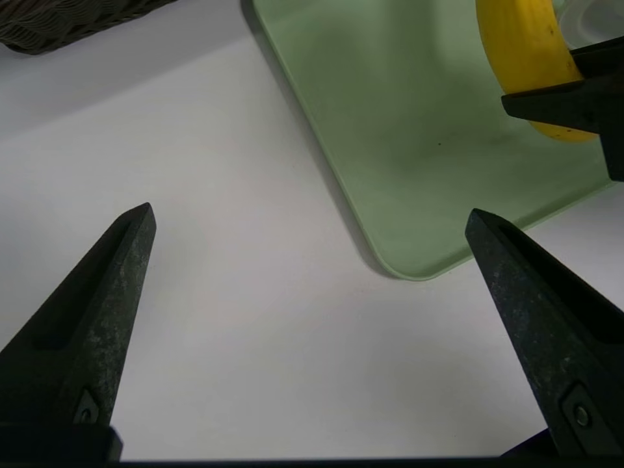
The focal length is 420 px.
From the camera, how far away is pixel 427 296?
31.9 cm

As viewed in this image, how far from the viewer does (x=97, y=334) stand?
0.252 ft

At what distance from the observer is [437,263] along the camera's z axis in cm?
32.1

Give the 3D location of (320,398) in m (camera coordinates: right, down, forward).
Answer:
(0.006, 0.117, 0.298)

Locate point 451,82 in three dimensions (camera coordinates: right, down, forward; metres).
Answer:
(0.109, -0.119, 0.339)

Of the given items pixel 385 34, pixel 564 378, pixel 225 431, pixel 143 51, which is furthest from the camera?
pixel 385 34

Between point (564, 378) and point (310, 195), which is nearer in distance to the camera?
point (564, 378)

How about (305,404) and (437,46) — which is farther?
(437,46)

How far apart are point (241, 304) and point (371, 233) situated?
109 mm

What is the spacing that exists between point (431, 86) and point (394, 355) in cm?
20.9

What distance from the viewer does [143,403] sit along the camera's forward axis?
0.915ft

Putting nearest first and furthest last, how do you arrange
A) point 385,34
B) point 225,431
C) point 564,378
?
point 564,378
point 225,431
point 385,34

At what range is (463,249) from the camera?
325 mm

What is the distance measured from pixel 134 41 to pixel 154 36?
0.015 m

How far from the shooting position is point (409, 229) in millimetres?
321

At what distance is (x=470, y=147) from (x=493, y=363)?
165 mm

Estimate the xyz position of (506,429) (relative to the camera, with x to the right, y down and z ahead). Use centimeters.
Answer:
(14.3, 14.4, 31.7)

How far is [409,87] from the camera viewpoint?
0.334m

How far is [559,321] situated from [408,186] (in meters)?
0.247

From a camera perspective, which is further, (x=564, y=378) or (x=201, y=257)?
(x=201, y=257)

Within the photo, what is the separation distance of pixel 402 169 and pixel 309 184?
72 millimetres

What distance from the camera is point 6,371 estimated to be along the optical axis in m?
0.064

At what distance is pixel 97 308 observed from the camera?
78 millimetres
